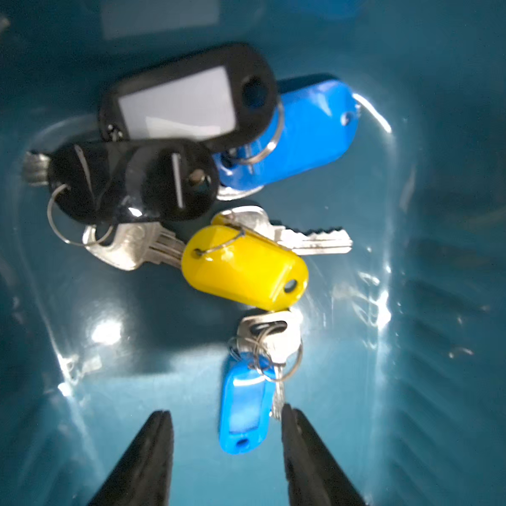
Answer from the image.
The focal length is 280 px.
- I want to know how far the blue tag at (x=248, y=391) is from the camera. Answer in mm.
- 115 mm
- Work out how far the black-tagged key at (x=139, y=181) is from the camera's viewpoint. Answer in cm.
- 7.9 cm
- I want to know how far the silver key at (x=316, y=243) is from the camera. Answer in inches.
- 4.0 in
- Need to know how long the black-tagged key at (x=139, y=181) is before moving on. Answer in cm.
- 4.7 cm
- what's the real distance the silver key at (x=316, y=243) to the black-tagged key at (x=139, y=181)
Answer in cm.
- 6.3 cm
